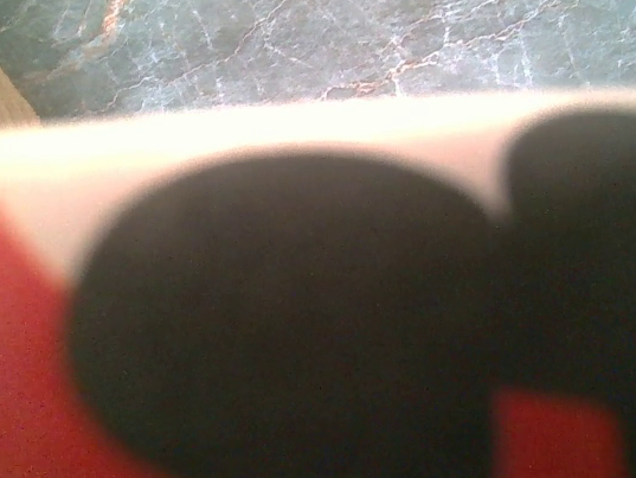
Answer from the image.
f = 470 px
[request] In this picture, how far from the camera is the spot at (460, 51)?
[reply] Somewhere near 253 millimetres.
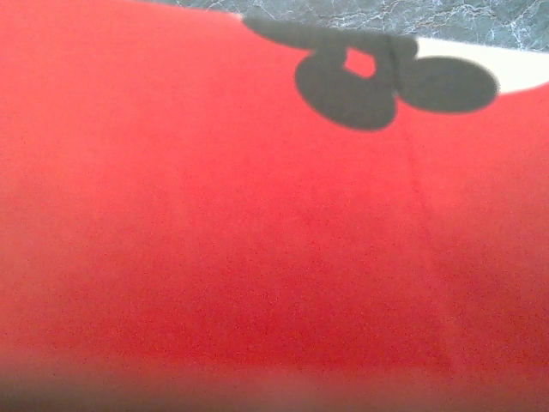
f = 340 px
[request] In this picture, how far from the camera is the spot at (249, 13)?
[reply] Somewhere near 219 millimetres.
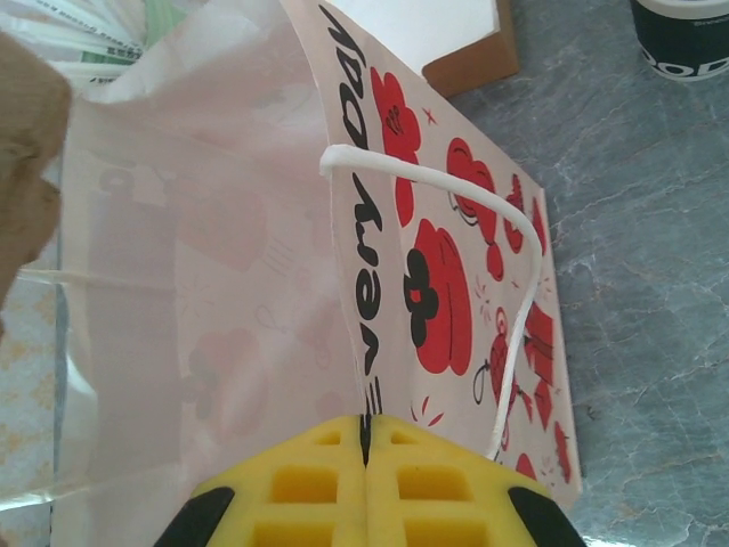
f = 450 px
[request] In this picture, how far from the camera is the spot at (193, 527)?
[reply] Somewhere near 55 millimetres.
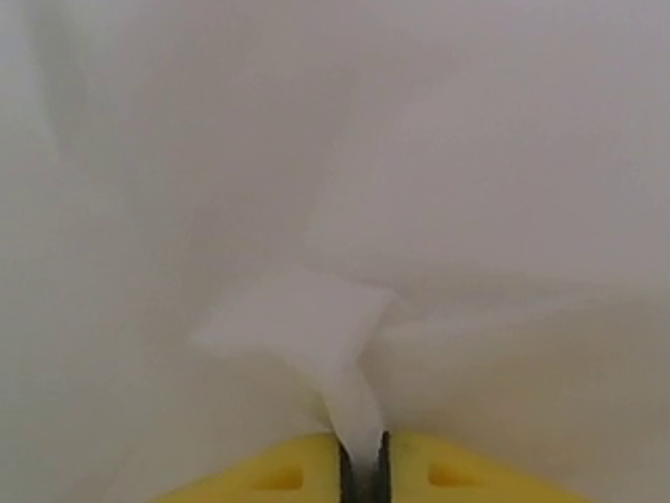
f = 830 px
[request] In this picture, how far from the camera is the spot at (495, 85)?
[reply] Somewhere near 93 millimetres.
